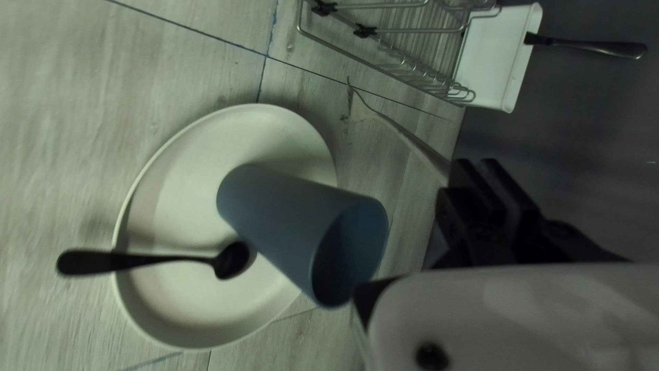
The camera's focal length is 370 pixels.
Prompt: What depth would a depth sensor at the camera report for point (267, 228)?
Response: about 28.8 cm

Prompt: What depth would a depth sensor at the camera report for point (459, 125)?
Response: about 69.1 cm

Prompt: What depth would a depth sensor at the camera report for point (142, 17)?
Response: about 27.1 cm

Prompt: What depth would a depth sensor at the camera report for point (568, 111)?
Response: about 62.4 cm

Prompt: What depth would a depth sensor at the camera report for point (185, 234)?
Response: about 33.9 cm

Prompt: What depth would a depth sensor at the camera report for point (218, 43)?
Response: about 31.7 cm

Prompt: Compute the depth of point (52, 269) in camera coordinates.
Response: about 27.2 cm

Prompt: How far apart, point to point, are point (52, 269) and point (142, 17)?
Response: about 19.7 cm

